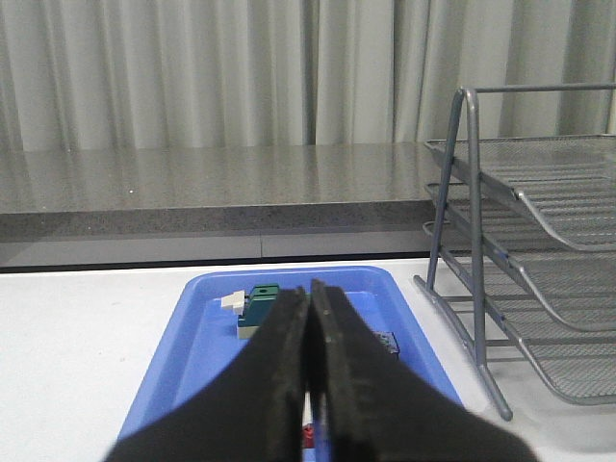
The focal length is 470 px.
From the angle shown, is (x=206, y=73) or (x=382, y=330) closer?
(x=382, y=330)

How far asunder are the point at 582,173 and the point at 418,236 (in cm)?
23.9

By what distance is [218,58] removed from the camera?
1213 millimetres

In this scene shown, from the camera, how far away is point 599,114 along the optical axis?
1.264 m

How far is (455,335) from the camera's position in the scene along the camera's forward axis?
527mm

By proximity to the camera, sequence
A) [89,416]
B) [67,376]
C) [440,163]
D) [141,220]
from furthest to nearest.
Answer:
1. [141,220]
2. [440,163]
3. [67,376]
4. [89,416]

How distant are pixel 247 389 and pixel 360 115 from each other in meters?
1.209

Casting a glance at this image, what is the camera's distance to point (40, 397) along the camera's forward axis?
1.451ft

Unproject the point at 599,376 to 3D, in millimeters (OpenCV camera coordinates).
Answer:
(265, 152, 434)

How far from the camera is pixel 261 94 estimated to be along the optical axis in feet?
4.014

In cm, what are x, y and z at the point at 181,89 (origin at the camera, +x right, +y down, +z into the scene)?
(-32.6, -30.7, 121.3)

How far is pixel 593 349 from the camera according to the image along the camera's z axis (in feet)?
1.550

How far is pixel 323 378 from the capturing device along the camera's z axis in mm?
92

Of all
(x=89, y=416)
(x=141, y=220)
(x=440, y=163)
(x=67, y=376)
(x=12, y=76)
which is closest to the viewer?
(x=89, y=416)

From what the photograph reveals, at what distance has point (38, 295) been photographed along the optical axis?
0.644 metres

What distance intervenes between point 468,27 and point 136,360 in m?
1.125

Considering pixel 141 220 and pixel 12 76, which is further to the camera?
pixel 12 76

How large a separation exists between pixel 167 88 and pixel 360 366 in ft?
4.141

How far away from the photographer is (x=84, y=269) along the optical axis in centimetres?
73.1

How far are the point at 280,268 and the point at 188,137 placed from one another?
26.32 inches

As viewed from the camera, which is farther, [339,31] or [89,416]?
[339,31]

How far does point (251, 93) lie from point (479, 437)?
119.7 centimetres

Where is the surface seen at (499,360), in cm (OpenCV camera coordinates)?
(19.2, 15.2, 48.1)
